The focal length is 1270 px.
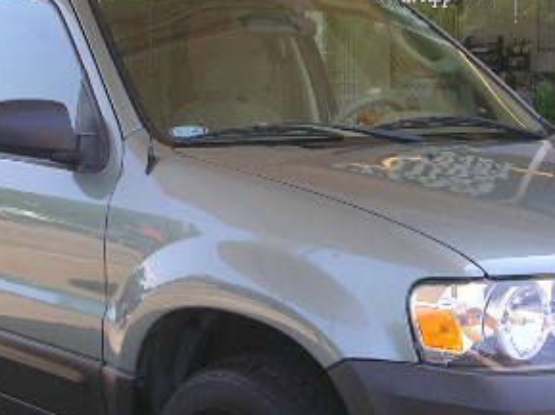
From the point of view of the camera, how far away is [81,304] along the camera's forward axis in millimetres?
3678

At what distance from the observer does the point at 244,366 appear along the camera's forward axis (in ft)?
10.5

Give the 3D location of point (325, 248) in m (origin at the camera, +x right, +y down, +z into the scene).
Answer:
(0.11, 0.10, 3.00)

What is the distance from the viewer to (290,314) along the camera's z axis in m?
3.00

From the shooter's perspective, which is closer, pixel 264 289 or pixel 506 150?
pixel 264 289

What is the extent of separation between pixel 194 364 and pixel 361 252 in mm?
802

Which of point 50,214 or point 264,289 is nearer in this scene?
point 264,289

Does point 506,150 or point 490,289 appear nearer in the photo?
point 490,289

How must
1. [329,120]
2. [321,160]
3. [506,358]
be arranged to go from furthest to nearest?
[329,120], [321,160], [506,358]

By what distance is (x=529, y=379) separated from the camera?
272 cm

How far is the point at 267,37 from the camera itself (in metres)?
4.37

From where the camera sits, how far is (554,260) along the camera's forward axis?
2821 mm

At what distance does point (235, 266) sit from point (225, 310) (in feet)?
0.38

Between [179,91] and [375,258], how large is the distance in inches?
48.2

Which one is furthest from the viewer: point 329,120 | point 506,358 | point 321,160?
point 329,120

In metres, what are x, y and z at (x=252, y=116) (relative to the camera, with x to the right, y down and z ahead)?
(-0.08, -0.29, 3.98)

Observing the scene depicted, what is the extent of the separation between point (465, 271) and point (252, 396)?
644mm

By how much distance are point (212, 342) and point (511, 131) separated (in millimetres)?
1339

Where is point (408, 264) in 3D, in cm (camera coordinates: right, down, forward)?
(29, 13, 284)

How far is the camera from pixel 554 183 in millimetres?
3340

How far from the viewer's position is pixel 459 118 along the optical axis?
167 inches

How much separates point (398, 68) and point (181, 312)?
5.18 feet

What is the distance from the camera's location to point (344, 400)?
2.88 meters
